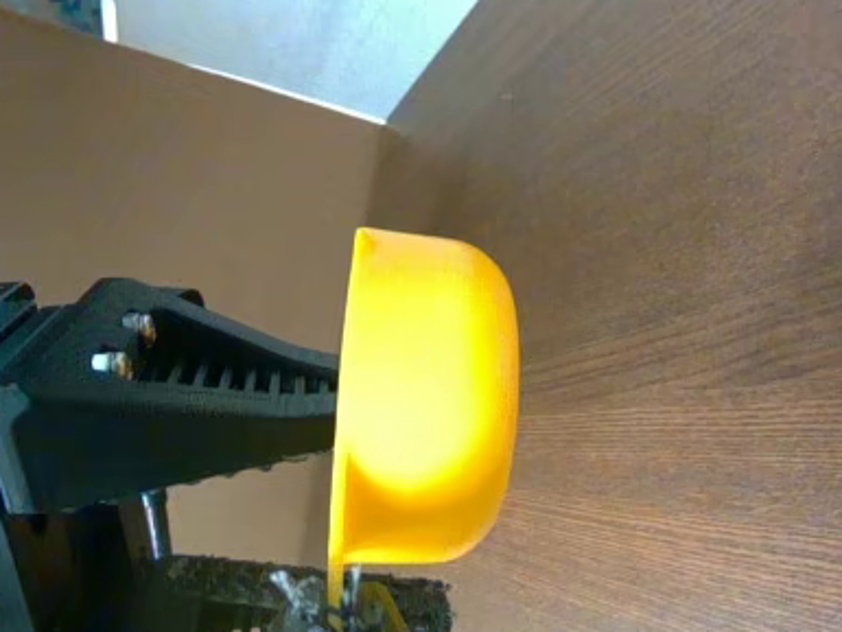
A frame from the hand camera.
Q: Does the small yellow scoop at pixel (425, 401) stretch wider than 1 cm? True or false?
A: true
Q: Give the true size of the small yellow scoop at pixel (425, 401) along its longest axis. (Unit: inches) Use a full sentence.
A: Physically, the small yellow scoop at pixel (425, 401) is about 1.7 in in length.
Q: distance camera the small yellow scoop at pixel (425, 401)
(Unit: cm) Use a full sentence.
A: From the lens, the small yellow scoop at pixel (425, 401) is about 9.1 cm away.
